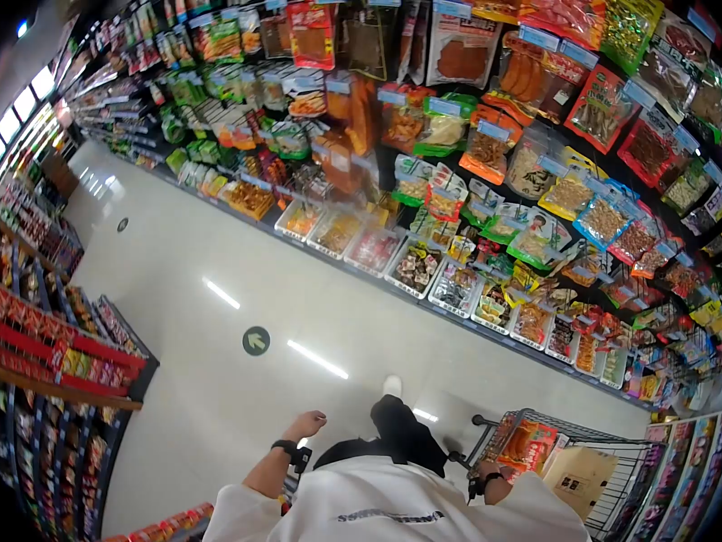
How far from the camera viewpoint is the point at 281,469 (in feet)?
1.478

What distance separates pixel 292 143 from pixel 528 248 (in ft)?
3.855

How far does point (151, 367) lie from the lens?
1375 millimetres

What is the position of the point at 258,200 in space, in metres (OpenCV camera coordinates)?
(-0.666, -0.456, 1.677)

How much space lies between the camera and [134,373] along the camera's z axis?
4.126 feet

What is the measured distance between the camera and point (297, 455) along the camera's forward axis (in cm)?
52.4

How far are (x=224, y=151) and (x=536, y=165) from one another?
1760 mm

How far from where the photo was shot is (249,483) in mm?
364

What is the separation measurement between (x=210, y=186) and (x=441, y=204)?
1.707 m

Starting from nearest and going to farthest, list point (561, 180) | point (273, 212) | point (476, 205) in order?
point (561, 180), point (476, 205), point (273, 212)

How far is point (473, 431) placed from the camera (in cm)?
124.4

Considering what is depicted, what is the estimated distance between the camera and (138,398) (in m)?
1.305

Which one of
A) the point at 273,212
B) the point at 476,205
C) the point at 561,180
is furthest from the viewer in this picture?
the point at 273,212

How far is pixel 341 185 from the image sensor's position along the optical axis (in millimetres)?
1286

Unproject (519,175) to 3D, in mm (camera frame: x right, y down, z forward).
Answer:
(518, -317, 767)

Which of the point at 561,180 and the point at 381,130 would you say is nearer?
the point at 561,180

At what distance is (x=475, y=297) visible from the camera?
4.689 feet

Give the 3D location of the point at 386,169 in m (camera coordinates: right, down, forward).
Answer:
(0.095, -0.386, 1.010)

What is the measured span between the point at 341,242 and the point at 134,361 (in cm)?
155.3

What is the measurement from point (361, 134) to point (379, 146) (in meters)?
0.077

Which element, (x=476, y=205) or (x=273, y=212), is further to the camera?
(x=273, y=212)

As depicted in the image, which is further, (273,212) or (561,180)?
(273,212)

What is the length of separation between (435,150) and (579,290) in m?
0.959
